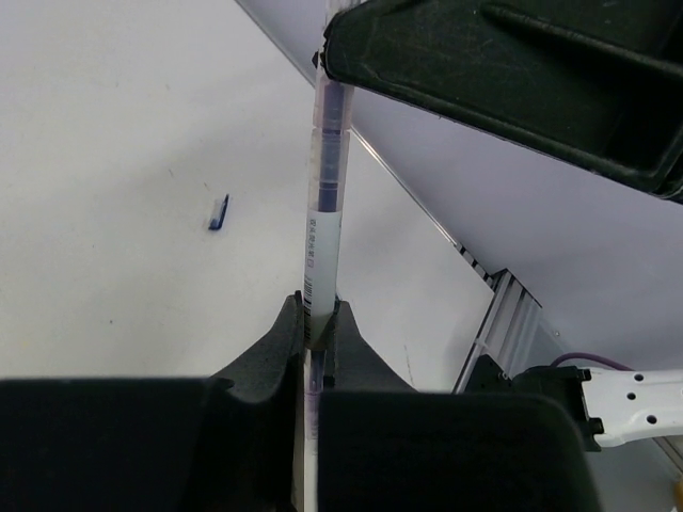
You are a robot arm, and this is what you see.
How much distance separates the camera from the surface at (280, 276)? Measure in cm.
44.6 centimetres
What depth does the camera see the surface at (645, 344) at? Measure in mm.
646 millimetres
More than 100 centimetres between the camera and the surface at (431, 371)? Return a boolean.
false
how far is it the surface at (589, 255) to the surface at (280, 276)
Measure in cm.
46.8 centimetres
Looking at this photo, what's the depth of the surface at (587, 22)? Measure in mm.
90 millimetres
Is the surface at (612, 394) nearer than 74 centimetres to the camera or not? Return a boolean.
true
